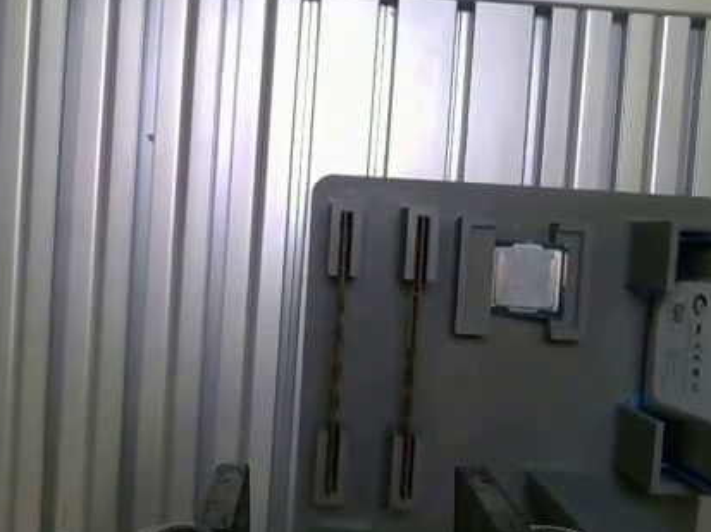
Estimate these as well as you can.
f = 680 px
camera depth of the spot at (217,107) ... 0.34 m.
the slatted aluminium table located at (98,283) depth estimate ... 0.34 m.
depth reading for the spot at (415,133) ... 0.35 m.
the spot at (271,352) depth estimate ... 0.34 m.
